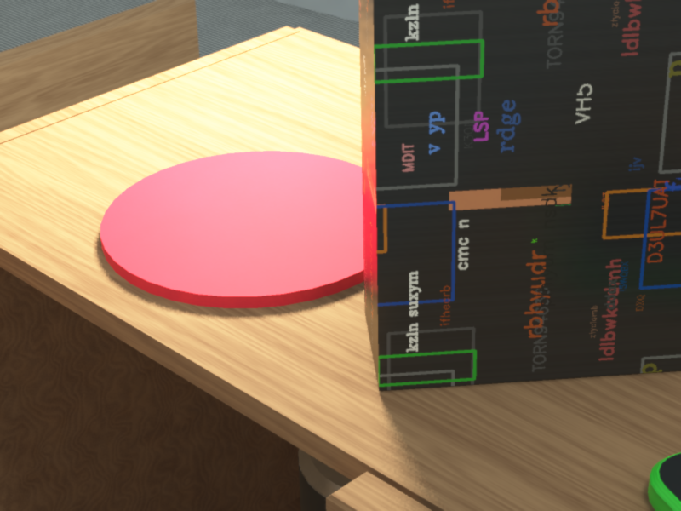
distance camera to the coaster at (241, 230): 46 centimeters
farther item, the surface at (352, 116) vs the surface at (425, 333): the surface at (352, 116)
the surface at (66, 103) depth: 94 centimeters
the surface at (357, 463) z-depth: 36 centimeters
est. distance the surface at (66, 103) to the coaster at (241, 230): 51 centimeters
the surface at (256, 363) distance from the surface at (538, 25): 12 centimeters
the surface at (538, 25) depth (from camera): 34 centimeters
